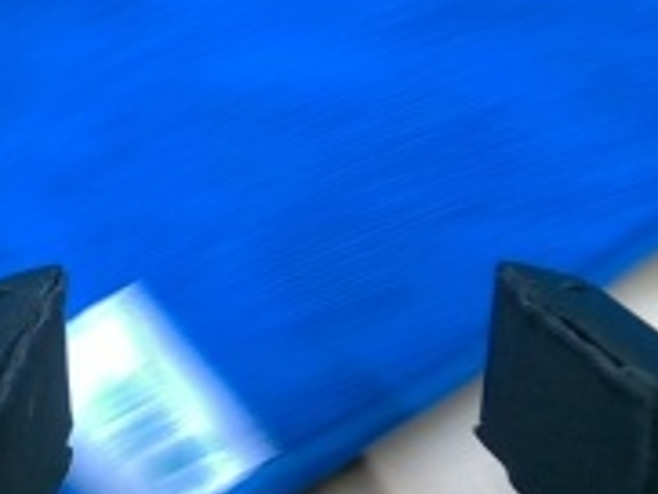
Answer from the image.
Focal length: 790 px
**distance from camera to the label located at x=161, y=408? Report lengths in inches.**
5.2

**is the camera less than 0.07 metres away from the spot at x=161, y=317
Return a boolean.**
false

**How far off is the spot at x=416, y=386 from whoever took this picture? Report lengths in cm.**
13.8

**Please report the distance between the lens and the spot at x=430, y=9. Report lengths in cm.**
18.5

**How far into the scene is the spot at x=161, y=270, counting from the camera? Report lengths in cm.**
14.5

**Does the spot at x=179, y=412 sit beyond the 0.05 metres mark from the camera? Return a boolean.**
true

